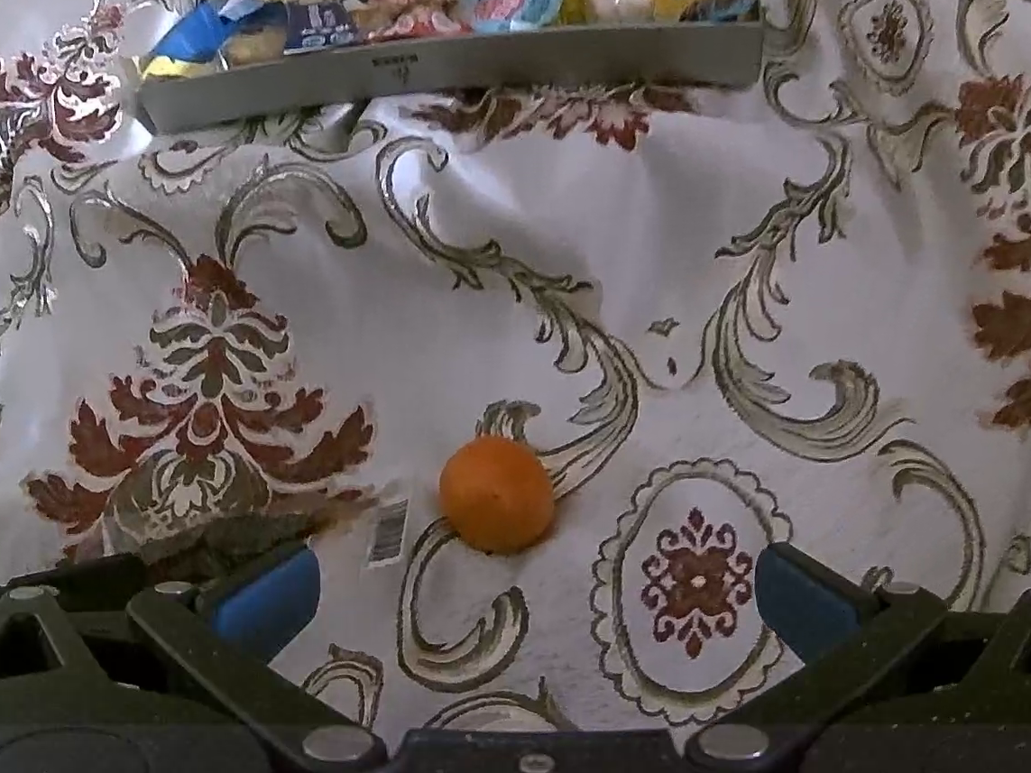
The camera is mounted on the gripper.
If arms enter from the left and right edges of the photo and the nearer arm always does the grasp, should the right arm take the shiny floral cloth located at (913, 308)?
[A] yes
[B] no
[A]
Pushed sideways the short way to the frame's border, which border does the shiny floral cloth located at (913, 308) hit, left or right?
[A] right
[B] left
[A]
